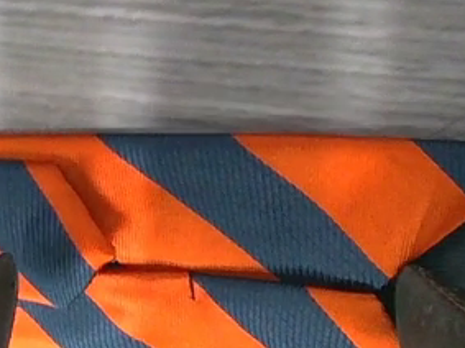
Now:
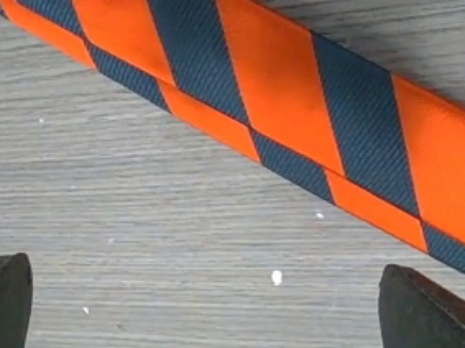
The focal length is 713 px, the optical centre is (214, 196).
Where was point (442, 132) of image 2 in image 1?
out of view
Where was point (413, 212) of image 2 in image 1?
out of view
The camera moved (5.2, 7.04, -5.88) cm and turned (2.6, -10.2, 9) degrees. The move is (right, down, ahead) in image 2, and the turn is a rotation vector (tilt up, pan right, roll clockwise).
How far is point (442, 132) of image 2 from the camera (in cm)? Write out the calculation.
Same point in image 1: out of view, so can't triangulate
Depth by eye ≈ 19.7 cm
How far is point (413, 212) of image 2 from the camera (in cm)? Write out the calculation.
Same point in image 1: out of view, so can't triangulate
Depth by eye ≈ 21.0 cm
